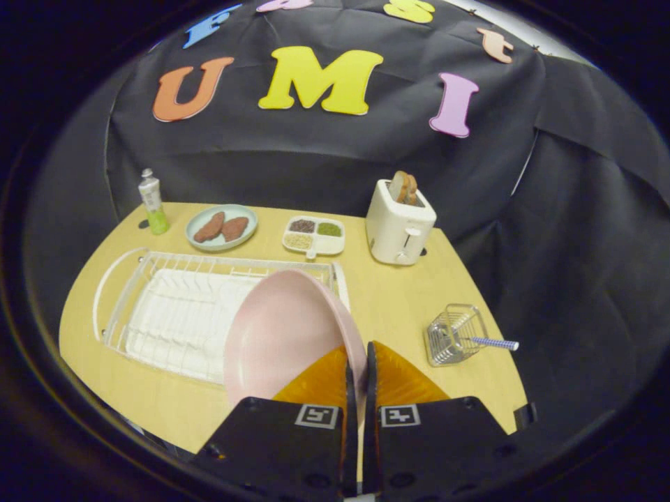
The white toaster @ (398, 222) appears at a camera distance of 47.8 cm.
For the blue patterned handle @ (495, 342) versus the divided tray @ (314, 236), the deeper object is the divided tray.
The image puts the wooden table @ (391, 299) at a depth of 46.5 cm.
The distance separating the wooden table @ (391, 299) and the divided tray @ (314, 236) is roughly 28.6 cm.
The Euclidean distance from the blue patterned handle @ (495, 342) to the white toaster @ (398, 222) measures 34.2 cm.
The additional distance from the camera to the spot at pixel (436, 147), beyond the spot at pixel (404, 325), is 22.6 cm.
